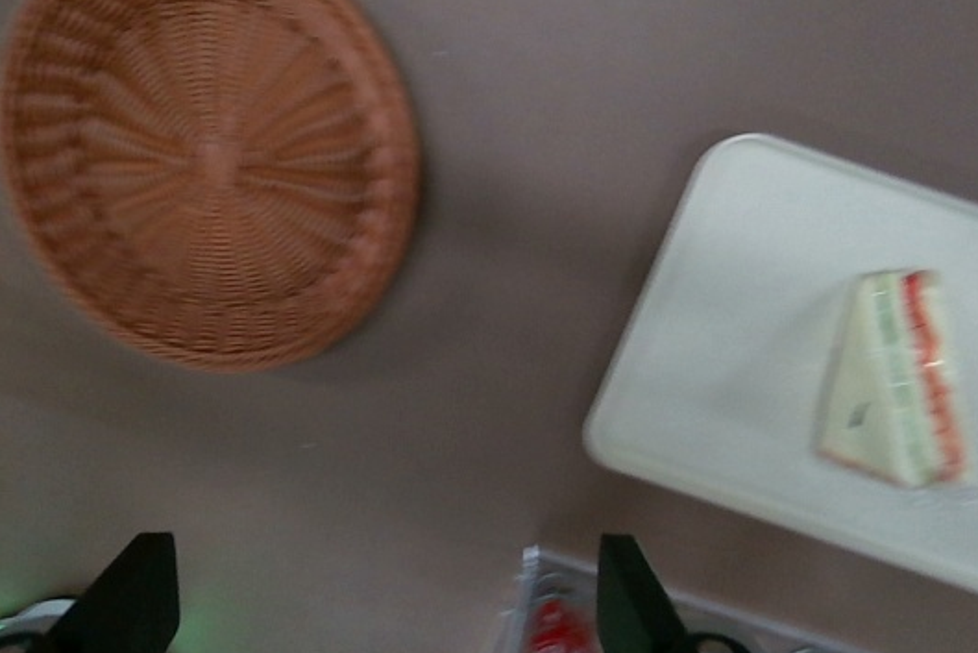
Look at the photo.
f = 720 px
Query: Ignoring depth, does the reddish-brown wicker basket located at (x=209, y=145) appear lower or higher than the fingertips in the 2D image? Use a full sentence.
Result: The reddish-brown wicker basket located at (x=209, y=145) is higher in the 2D image.
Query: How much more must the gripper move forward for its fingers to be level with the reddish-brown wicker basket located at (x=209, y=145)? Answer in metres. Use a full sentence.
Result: Looking down the gripper's axis, the fingertips are behind the reddish-brown wicker basket located at (x=209, y=145) by 0.372 metres.
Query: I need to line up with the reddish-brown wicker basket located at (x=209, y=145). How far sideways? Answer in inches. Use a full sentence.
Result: To line the gripper up with the reddish-brown wicker basket located at (x=209, y=145), it needs to move 6.1 inches to the left.
